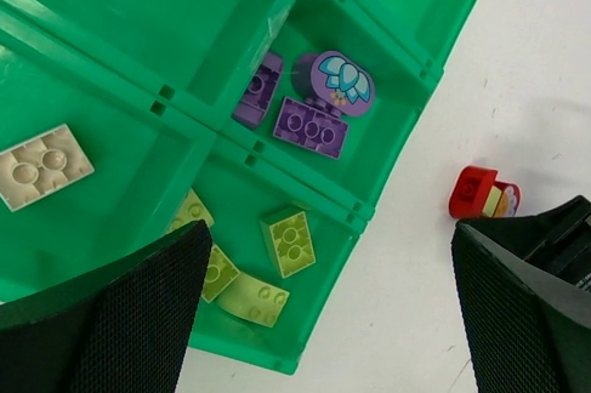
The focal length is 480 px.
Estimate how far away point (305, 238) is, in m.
0.383
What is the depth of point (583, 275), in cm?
39.3
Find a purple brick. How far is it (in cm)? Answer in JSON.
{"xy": [305, 125], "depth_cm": 36.4}
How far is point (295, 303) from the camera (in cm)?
38.5
